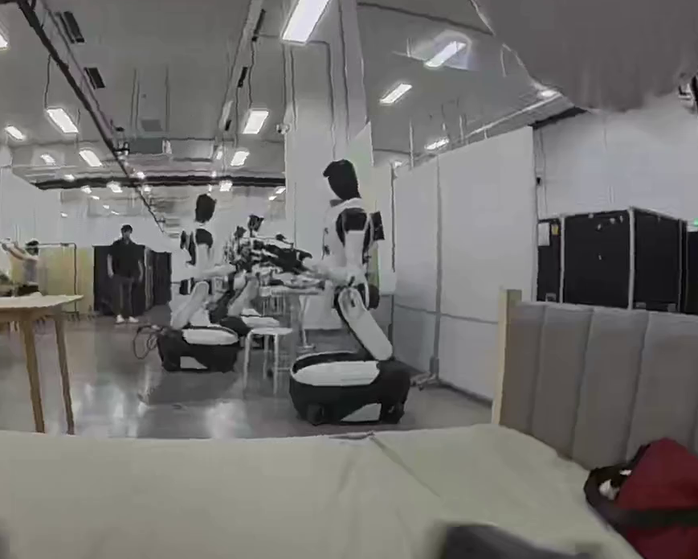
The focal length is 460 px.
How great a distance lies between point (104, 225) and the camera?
729.1cm

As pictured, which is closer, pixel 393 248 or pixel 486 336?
pixel 486 336

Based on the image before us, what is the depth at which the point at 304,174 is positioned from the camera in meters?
6.118

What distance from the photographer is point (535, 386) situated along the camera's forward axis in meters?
1.106

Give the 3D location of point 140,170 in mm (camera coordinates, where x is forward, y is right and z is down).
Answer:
(7819, -3821, -2133)

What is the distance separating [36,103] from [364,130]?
22.964ft

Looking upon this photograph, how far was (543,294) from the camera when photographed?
4672 mm

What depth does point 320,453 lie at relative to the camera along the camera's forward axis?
101.7cm

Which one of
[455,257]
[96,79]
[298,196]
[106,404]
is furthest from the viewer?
[96,79]

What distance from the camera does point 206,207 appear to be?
3.849 meters

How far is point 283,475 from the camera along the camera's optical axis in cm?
87.1

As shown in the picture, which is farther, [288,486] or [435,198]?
[435,198]

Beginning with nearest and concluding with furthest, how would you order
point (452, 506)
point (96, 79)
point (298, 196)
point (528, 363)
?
1. point (452, 506)
2. point (528, 363)
3. point (298, 196)
4. point (96, 79)

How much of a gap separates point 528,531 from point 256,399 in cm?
257.0

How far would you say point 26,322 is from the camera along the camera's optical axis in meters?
1.542

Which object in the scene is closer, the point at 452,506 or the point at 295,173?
the point at 452,506

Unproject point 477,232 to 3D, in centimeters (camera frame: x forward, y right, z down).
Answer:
(318.3, 91.2, -33.4)

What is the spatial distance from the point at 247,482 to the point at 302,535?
22.0 cm

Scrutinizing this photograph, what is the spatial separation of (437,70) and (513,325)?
787.4 centimetres

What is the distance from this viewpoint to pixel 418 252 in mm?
3886

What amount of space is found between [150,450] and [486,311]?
2.565m

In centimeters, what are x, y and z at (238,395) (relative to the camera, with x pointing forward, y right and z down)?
(309.0, -76.2, 82.1)

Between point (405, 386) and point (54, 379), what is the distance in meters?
2.920
